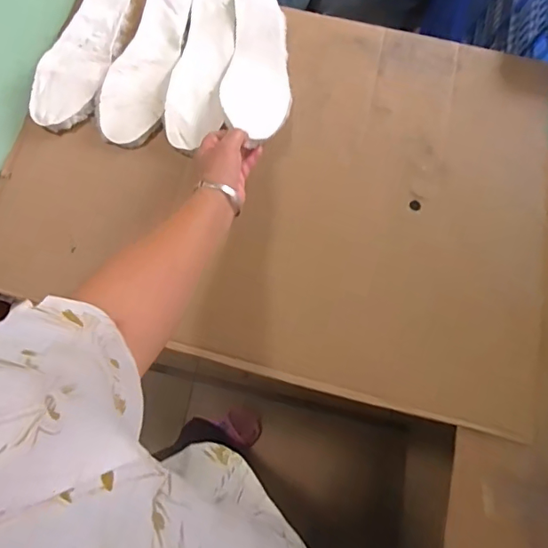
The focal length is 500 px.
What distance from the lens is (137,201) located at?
2.087 ft

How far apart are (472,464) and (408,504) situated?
408mm

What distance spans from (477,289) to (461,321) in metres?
0.047

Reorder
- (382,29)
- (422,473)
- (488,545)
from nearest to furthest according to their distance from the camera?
(488,545), (382,29), (422,473)

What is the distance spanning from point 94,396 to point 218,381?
1.044m

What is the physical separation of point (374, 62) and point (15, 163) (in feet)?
1.703

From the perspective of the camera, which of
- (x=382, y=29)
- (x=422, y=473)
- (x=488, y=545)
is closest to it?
(x=488, y=545)

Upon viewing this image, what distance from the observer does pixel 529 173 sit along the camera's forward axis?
2.219 feet

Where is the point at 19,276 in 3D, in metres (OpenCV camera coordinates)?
(-0.323, -0.002, 0.626)

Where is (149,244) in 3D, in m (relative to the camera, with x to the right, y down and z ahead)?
(-0.119, -0.032, 0.469)

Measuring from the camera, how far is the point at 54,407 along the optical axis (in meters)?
0.239

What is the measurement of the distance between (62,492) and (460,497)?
51.6cm

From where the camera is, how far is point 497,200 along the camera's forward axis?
2.198 ft

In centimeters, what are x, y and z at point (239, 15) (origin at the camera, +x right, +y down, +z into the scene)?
(-5.0, -37.2, 65.8)

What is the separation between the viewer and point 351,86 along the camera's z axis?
0.687 meters

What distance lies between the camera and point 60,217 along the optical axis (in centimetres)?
63.6

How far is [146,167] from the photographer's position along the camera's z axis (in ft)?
2.101

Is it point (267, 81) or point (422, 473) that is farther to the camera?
point (422, 473)

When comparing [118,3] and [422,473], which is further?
[422,473]

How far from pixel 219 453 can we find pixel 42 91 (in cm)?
50.1

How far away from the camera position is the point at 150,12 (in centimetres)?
65.2

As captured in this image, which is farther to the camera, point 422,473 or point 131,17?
point 422,473

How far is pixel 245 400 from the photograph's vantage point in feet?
4.339
